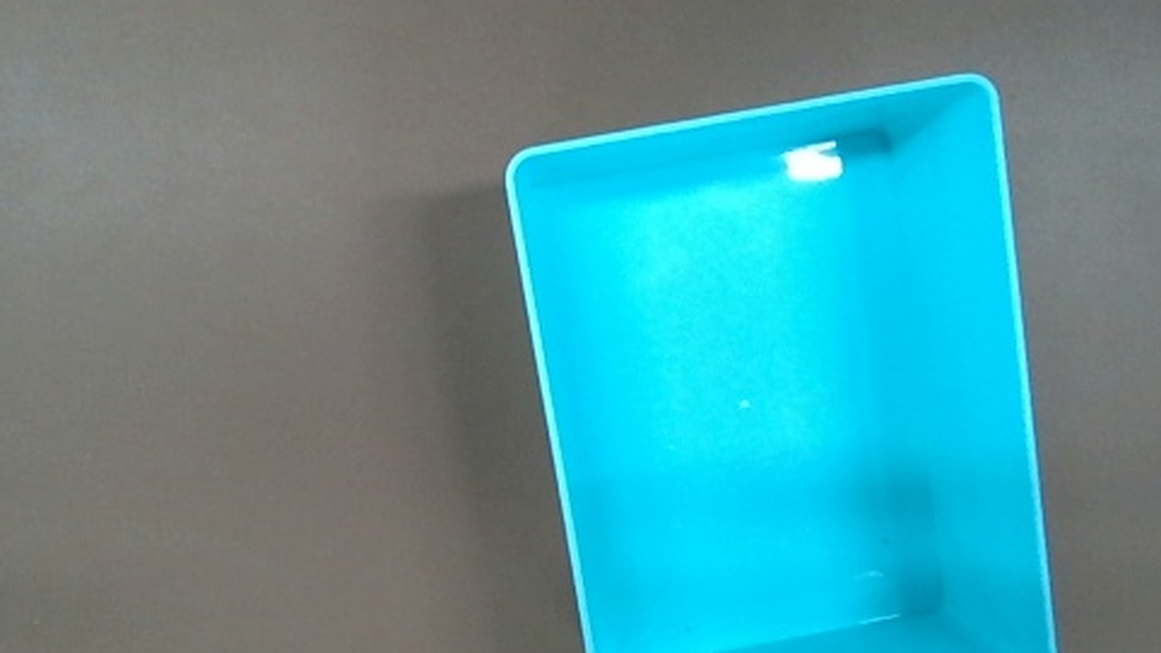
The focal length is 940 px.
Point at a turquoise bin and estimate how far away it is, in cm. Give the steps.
Position in the image: (771, 290)
Opposite edges: (554, 464), (1026, 384)
Size in the image = √((1026 − 554)² + (464 − 384)²) = 479 px
Actual size ≈ 25.4 cm
Distance = focal length × actual size / size in the image = 940 × 25.4 / 479 = 49.8 cm
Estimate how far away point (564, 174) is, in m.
0.51
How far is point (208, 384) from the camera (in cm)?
55.0
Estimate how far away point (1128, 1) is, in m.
0.54
